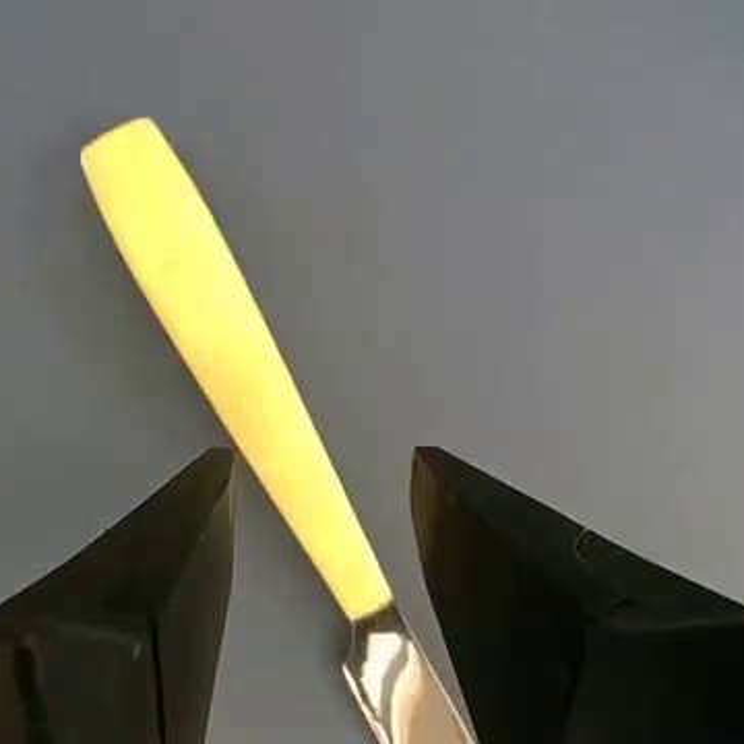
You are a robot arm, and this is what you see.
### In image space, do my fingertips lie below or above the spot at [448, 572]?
above

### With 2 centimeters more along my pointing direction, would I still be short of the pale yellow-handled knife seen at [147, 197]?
yes

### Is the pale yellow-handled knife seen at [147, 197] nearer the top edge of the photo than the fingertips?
yes

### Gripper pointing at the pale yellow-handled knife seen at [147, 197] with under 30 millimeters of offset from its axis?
no

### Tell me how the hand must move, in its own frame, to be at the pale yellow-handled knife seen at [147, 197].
left: 3.7 centimeters; up: 4.0 centimeters; forward: 4.6 centimeters

